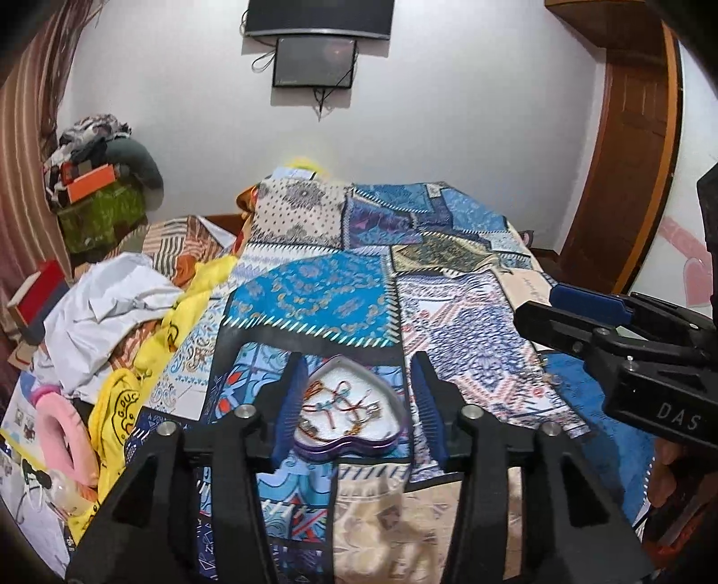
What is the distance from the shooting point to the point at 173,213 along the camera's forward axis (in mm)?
1357

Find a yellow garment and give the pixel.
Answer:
[117, 404]

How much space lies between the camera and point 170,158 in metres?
1.16

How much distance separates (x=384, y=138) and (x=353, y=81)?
367mm

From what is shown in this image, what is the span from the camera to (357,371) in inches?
9.82

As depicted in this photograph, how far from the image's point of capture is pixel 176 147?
3.705 feet

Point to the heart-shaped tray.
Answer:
(395, 407)

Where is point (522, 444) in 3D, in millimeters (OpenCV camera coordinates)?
(48, 45, 61)

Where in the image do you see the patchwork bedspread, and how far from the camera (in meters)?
(453, 315), 0.351 meters

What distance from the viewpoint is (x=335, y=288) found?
383 millimetres

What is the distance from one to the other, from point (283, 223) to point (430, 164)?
3.866 ft

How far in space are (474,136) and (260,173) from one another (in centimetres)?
125.5

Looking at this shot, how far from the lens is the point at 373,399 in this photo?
0.23 metres

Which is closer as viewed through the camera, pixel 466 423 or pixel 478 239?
pixel 466 423

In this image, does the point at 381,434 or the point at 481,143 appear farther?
the point at 481,143

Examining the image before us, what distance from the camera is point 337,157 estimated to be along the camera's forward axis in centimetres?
136.4

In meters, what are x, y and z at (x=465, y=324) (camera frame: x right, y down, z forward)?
(0.129, 0.042, 0.317)

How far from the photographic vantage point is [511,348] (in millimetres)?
270

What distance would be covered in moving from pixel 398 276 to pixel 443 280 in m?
0.07

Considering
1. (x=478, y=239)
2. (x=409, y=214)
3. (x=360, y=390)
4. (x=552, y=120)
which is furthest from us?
(x=552, y=120)
